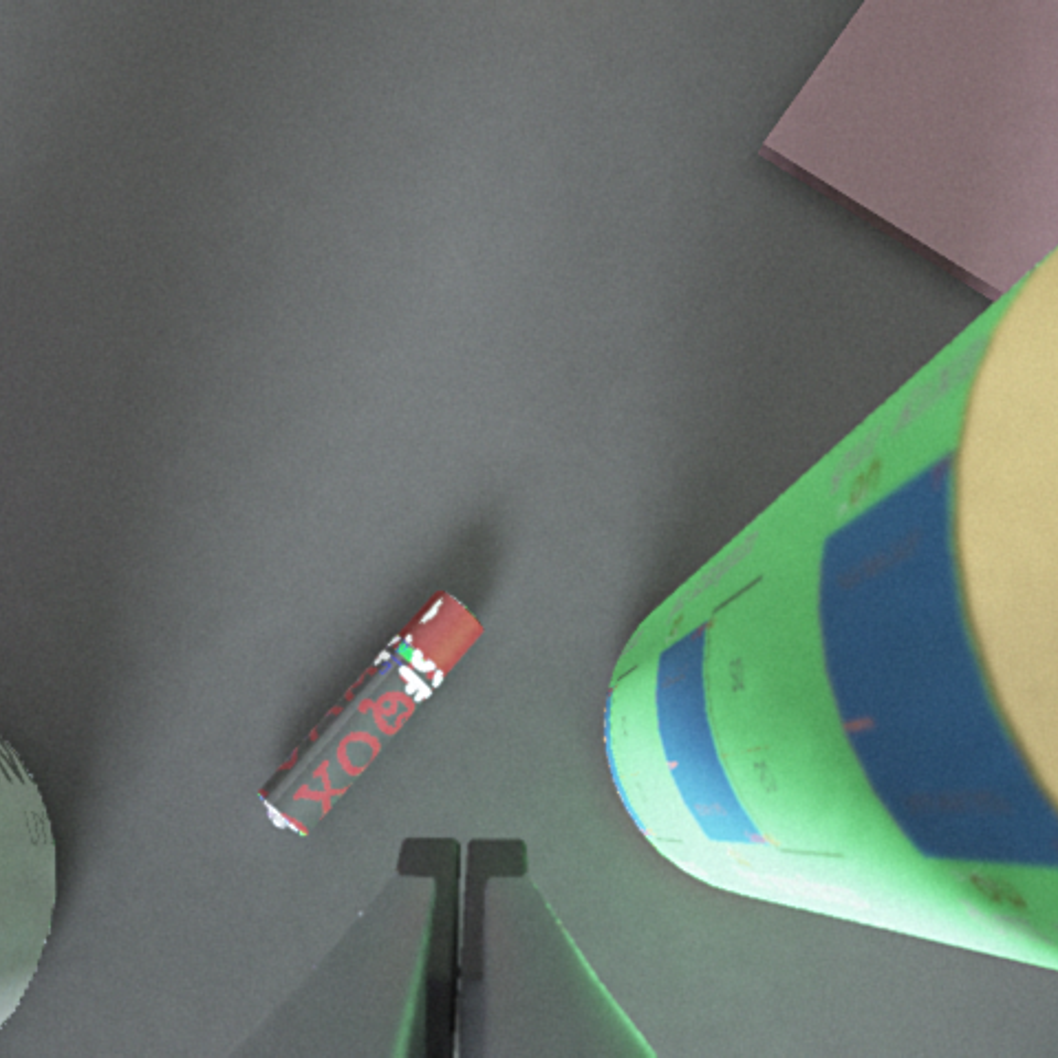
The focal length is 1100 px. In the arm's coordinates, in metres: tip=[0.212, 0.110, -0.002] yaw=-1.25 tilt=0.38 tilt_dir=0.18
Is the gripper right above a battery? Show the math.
Battery: pixel (369, 713)
Spot straight below the gripper: (453, 887)
Offset right in the image ≈ -0.014 m
Offset up in the image ≈ 0.027 m
Image right, in the arm's axes = (cos(yaw), sin(yaw)) = (cos(-1.25), sin(-1.25)) = (0.315, -0.949)
Image up, in the arm's axes = (-sin(yaw), cos(yaw)) = (0.949, 0.315)
Move = offset right × image right + offset up × image up = -0.014 × (0.315, -0.949) + 0.027 × (0.949, 0.315) = (0.021, 0.022) m
Goal = tip + move = (0.212, 0.110) + (0.021, 0.022) = (0.233, 0.132) m
Distance to move = √(0.021² + 0.022²) = 0.030 m
Lined up (within 0.02 m)? 0.030 ≥ 0.02, so no
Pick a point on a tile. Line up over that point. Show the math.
Tile: pixel (999, 122)
Spot straight below the gripper: (453, 887)
Offset right in the image ≈ 0.105 m
Offset up in the image ≈ 0.146 m
Image right, in the arm's axes = (cos(yaw), sin(yaw)) = (cos(-1.25), sin(-1.25)) = (0.315, -0.949)
Image up, in the arm's axes = (-sin(yaw), cos(yaw)) = (0.949, 0.315)
Move = offset right × image right + offset up × image up = 0.105 × (0.315, -0.949) + 0.146 × (0.949, 0.315) = (0.172, -0.054) m
Goal = tip + move = (0.212, 0.110) + (0.172, -0.054) = (0.384, 0.056) m
Distance to move = √(0.172² + (-0.054)²) = 0.180 m
Lined up already (within 0.02 m)? 0.180 ≥ 0.02, so no
